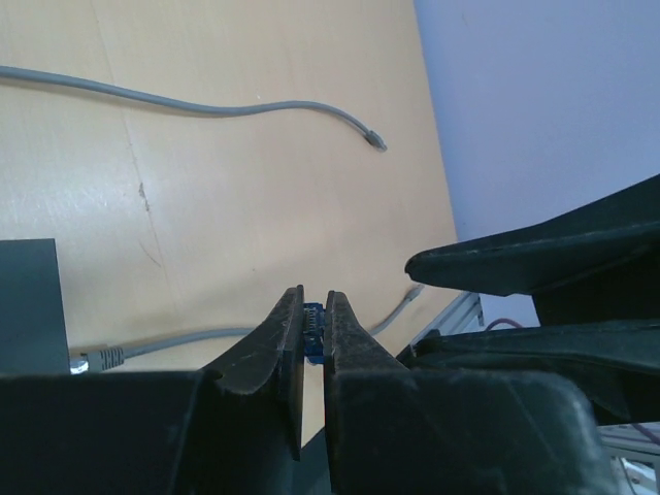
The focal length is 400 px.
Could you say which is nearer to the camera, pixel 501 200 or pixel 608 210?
pixel 608 210

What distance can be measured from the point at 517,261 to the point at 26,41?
28.8 cm

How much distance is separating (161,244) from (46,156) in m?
0.087

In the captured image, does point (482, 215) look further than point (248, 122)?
Yes

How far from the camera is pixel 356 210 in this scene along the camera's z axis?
50.1 cm

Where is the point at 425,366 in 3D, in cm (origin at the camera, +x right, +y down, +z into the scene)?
(2.7, 3.3, 11.8)

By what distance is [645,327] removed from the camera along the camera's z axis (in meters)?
0.114

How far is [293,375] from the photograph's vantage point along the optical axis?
0.092 m

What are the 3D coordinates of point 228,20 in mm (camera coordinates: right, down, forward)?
(-94, -210, 360)

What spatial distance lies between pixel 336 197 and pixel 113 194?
255 millimetres

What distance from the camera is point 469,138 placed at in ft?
2.415

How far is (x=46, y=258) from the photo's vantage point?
0.210 metres

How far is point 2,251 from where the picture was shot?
0.195m

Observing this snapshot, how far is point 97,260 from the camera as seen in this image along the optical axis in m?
0.253

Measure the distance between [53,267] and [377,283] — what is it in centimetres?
37.9

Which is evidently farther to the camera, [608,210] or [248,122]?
[248,122]

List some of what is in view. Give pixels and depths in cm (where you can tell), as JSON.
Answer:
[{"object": "loose grey cable", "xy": [254, 109]}, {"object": "blue plug", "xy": [316, 328], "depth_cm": 12.1}]

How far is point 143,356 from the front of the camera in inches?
10.67
